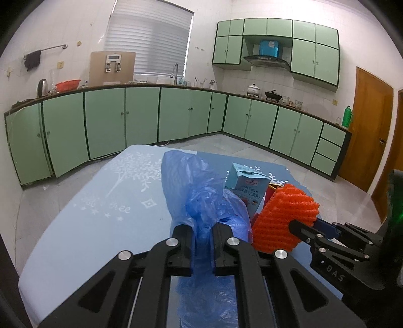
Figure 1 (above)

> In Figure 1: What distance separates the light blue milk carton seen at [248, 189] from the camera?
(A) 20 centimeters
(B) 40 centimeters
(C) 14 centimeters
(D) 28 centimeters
(A) 20 centimeters
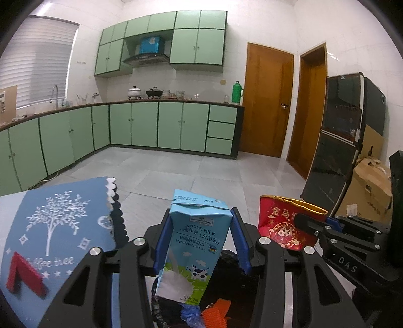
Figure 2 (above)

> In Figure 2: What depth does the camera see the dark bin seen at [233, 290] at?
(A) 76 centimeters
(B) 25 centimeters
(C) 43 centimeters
(C) 43 centimeters
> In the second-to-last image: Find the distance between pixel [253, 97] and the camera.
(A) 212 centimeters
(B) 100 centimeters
(A) 212 centimeters
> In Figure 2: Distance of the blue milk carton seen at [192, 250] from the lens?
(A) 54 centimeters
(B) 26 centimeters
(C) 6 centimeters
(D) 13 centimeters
(D) 13 centimeters
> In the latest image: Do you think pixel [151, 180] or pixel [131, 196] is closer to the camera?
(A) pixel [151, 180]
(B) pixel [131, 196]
(B) pixel [131, 196]
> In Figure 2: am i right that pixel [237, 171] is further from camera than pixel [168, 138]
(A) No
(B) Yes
(A) No
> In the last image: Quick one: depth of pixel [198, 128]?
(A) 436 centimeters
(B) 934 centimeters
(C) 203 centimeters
(C) 203 centimeters
